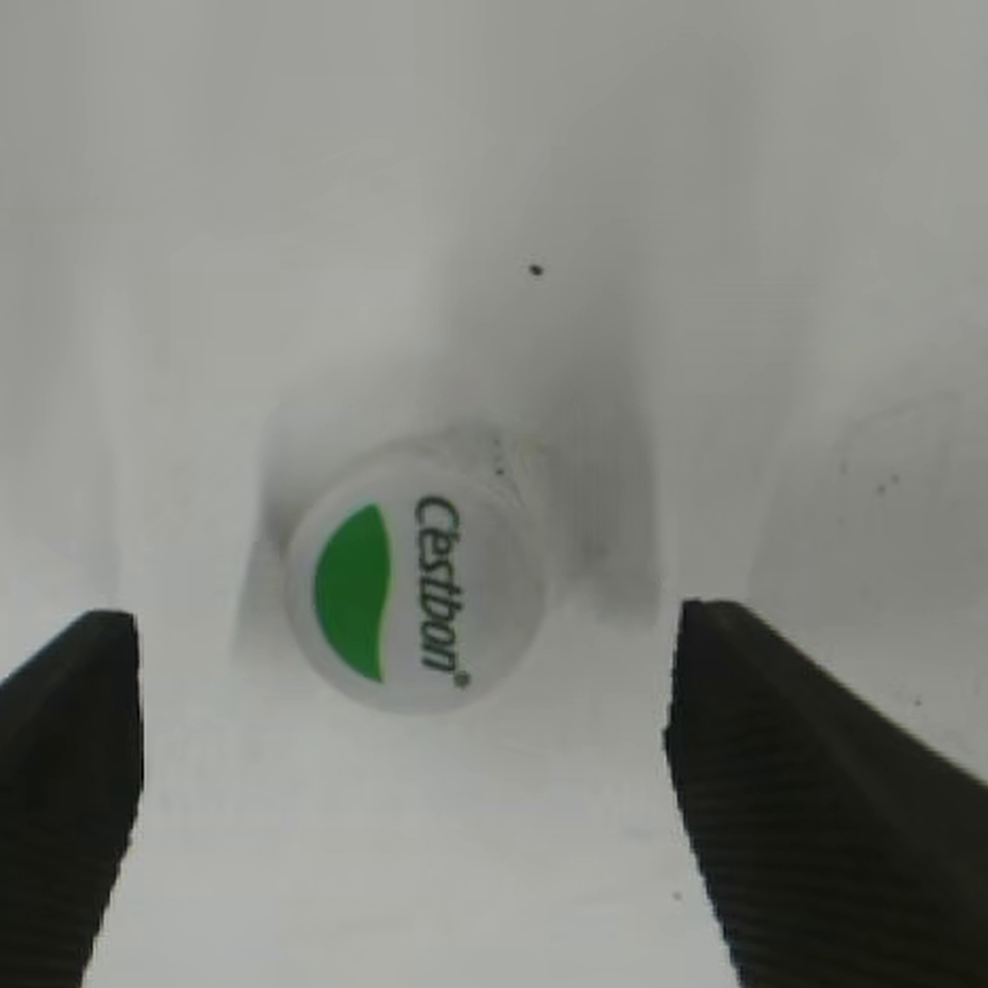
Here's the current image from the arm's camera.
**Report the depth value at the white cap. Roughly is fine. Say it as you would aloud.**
eleven centimetres

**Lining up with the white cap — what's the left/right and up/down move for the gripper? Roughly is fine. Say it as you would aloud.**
right: zero centimetres, up: two centimetres

